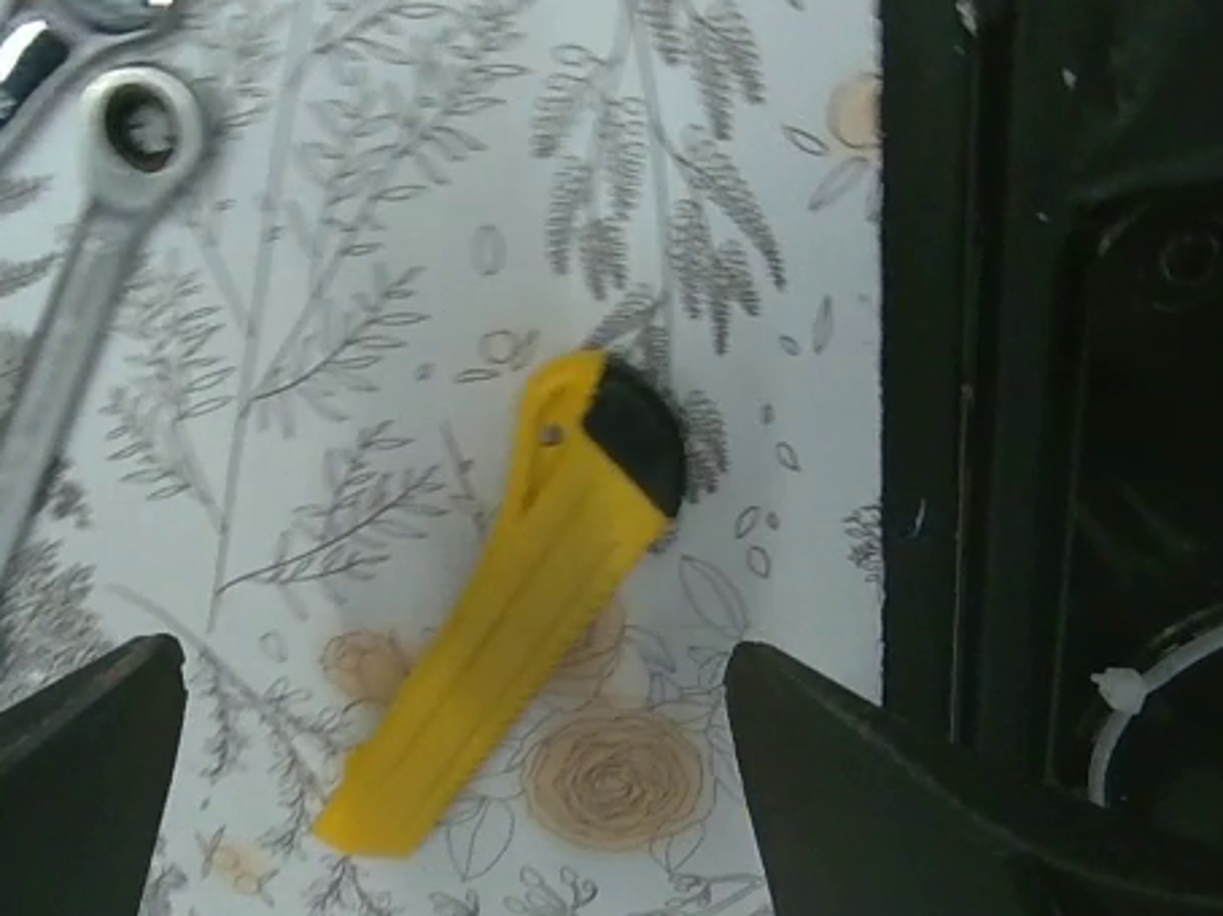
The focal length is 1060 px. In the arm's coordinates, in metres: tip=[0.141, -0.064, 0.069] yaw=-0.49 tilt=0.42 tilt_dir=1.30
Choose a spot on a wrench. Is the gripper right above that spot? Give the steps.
Wrench: at (74, 9)
Where the gripper would land: (479, 534)
Gap right in the image ≈ -0.065 m
Gap up in the image ≈ 0.083 m
Image right, in the arm's axes = (cos(yaw), sin(yaw)) = (cos(-0.49), sin(-0.49)) = (0.882, -0.471)
Image up, in the arm's axes = (-sin(yaw), cos(yaw)) = (0.471, 0.882)
Move = gap right × image right + gap up × image up = -0.065 × (0.882, -0.471) + 0.083 × (0.471, 0.882) = (-0.018, 0.104) m
New position = tip + move = (0.141, -0.064) + (-0.018, 0.104) = (0.123, 0.040) m
Distance to move = √((-0.018)² + 0.104²) = 0.106 m
Lined up (within 0.02 m)? 0.106 ≥ 0.02, so no
